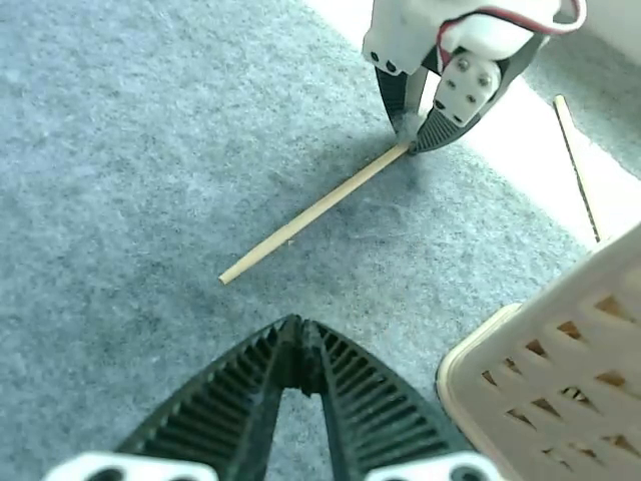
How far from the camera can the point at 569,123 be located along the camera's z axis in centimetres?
31.0

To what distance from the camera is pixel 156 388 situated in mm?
166

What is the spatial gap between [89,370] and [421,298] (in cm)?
13.9

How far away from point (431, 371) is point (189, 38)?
23.2 cm

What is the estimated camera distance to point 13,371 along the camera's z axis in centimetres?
15.8

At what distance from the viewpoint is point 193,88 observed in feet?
0.822

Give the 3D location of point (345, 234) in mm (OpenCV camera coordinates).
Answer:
(6, -3, 220)

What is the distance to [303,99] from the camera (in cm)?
26.5

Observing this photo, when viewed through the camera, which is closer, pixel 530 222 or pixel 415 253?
pixel 415 253

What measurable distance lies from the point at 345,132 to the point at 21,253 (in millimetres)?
166

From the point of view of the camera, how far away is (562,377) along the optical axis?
13.0 centimetres

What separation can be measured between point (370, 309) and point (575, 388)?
9.1 cm

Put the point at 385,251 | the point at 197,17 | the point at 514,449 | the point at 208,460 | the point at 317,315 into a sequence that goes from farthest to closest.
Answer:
the point at 197,17
the point at 385,251
the point at 317,315
the point at 514,449
the point at 208,460

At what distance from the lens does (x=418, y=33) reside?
0.571ft

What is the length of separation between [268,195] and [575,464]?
0.536 ft

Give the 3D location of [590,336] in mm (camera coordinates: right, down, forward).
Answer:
(66, 24, 116)

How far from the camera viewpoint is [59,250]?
0.186m

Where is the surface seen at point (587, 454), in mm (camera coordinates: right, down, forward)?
(77, 64, 136)

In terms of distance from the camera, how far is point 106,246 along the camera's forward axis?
191 millimetres

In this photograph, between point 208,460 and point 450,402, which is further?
point 450,402

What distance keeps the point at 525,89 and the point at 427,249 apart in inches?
6.74

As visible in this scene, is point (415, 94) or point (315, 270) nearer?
point (315, 270)

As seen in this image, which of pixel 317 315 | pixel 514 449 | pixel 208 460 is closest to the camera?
pixel 208 460
